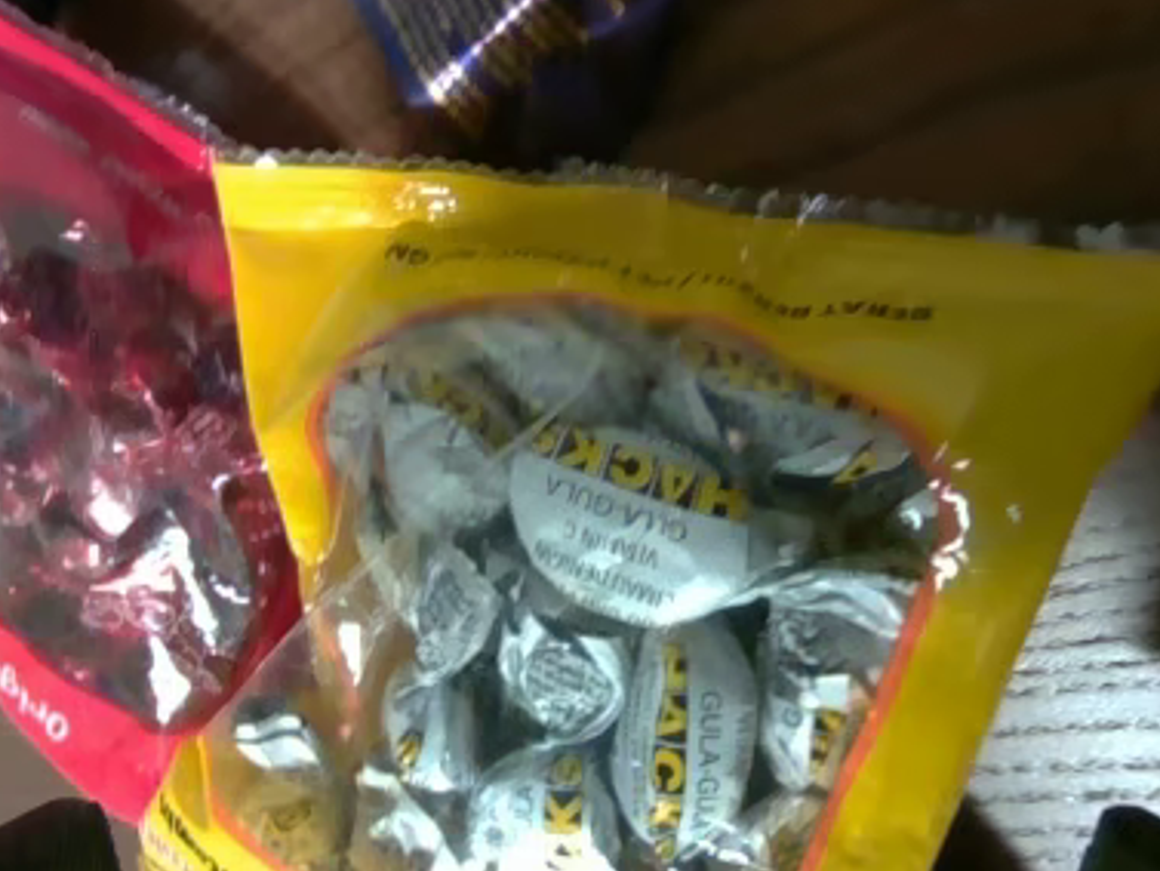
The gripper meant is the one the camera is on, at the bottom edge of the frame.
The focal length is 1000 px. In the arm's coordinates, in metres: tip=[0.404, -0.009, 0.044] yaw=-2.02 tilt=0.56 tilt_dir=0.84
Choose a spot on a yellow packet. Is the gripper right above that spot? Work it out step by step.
Yellow packet: at (687, 441)
Spot straight below the gripper: (638, 797)
Gap right in the picture ≈ 0.001 m
Gap up in the picture ≈ 0.036 m
Picture right, in the arm's axes = (cos(yaw), sin(yaw)) = (cos(-2.02), sin(-2.02)) = (-0.434, -0.901)
Picture up, in the arm's axes = (-sin(yaw), cos(yaw)) = (0.901, -0.434)
Move = gap right · picture right + gap up · picture up = 0.001 · (-0.434, -0.901) + 0.036 · (0.901, -0.434) = (0.032, -0.017) m
Goal = tip + move = (0.404, -0.009) + (0.032, -0.017) = (0.436, -0.026) m
Distance to move = √(0.032² + (-0.017)²) = 0.036 m
Lined up (within 0.02 m)? 0.036 ≥ 0.02, so no
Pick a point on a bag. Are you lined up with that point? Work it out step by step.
Bag: at (84, 549)
Spot straight below the gripper: (638, 797)
Gap right in the picture ≈ -0.100 m
Gap up in the picture ≈ 0.006 m
Picture right, in the arm's axes = (cos(yaw), sin(yaw)) = (cos(-2.02), sin(-2.02)) = (-0.434, -0.901)
Picture up, in the arm's axes = (-sin(yaw), cos(yaw)) = (0.901, -0.434)
Move = gap right · picture right + gap up · picture up = -0.100 · (-0.434, -0.901) + 0.006 · (0.901, -0.434) = (0.049, 0.087) m
Goal = tip + move = (0.404, -0.009) + (0.049, 0.087) = (0.453, 0.078) m
Distance to move = √(0.049² + 0.087²) = 0.100 m
Lined up (within 0.02 m)? 0.100 ≥ 0.02, so no
